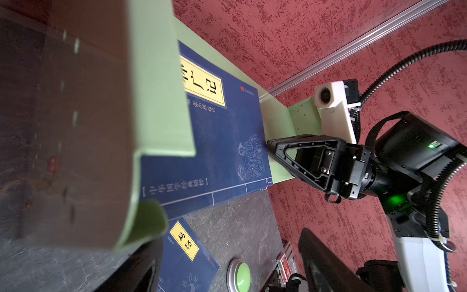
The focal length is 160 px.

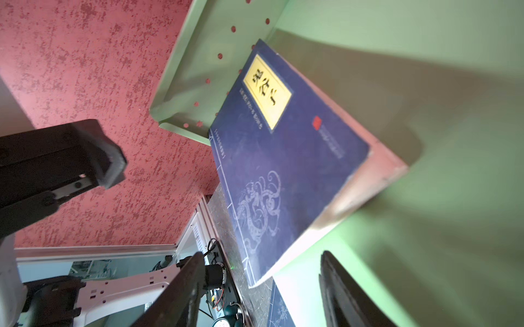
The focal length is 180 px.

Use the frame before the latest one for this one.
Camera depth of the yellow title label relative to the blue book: farther.
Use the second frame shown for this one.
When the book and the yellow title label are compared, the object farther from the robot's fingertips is the yellow title label.
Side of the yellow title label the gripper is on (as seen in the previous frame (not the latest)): right
